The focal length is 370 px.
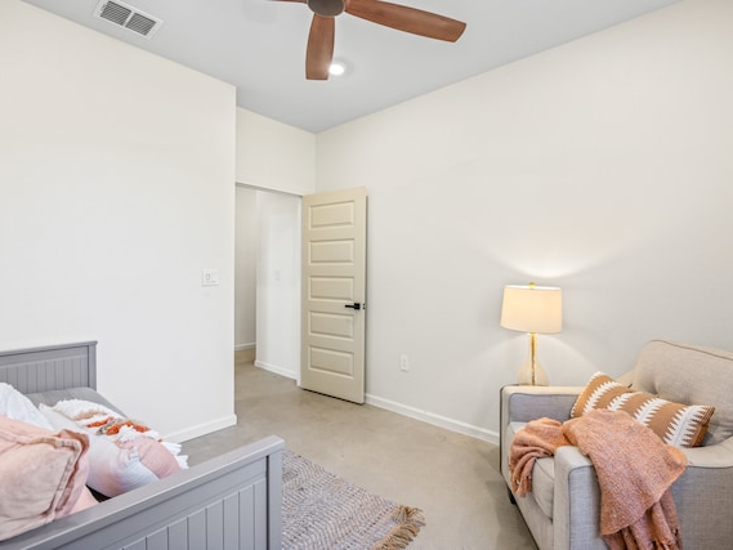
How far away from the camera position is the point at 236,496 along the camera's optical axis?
3.14 feet

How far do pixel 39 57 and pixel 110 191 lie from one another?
755 mm

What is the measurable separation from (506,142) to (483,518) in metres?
2.30

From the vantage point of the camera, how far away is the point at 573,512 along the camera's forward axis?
3.75ft

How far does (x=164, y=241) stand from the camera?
102 inches

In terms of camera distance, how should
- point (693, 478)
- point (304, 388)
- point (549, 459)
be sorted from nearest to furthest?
point (693, 478)
point (549, 459)
point (304, 388)

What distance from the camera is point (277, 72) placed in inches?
106

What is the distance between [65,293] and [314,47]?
1969 mm

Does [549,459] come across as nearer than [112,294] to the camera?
Yes

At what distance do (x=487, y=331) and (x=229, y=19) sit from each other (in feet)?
8.37

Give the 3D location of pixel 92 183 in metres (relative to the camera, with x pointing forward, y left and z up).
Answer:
(2.30, 1.64, 0.55)

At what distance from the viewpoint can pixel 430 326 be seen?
295 centimetres

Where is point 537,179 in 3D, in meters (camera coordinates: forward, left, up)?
(2.40, -1.15, 0.64)

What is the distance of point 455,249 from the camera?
9.20ft

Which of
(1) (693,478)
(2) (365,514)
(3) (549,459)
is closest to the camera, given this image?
(1) (693,478)

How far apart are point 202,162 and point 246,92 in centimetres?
72

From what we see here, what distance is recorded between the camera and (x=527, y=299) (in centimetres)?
210

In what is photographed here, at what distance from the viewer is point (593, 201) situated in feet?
7.14

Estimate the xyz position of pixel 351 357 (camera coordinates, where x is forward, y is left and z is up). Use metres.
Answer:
(3.42, 0.14, -0.76)

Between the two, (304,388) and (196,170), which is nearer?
(196,170)

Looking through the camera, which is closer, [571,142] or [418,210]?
[571,142]

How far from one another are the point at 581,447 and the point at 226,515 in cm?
111

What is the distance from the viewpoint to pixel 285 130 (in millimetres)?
3599
